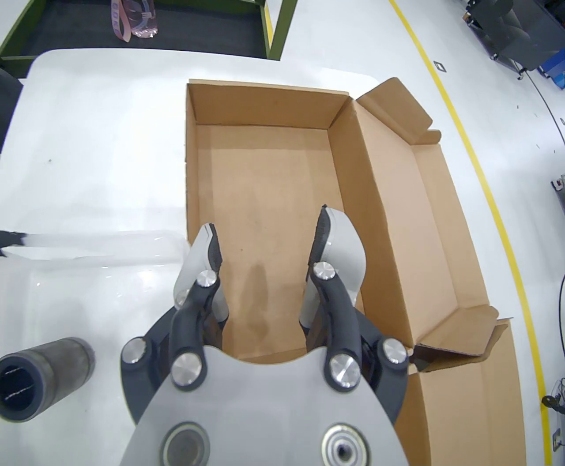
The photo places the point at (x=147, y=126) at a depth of 28.6 cm.
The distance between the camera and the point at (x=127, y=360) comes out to 6.5 cm.
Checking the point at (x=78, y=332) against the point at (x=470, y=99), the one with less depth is the point at (x=78, y=332).
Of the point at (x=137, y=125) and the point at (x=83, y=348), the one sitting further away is the point at (x=137, y=125).
